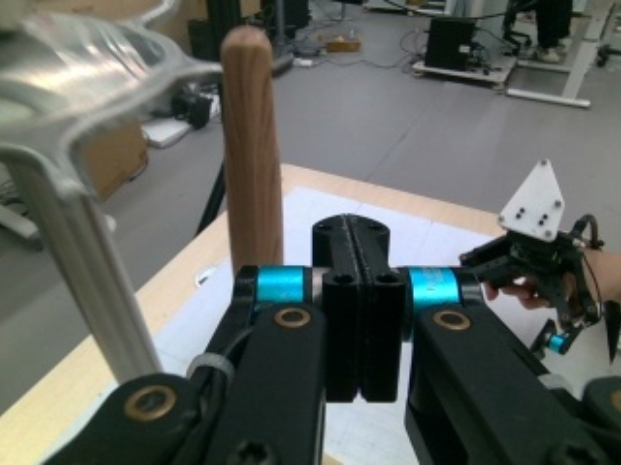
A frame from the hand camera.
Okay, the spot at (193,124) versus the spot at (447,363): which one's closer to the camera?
The spot at (447,363)
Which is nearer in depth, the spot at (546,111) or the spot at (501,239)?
The spot at (501,239)
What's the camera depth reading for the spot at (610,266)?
About 43.6 centimetres
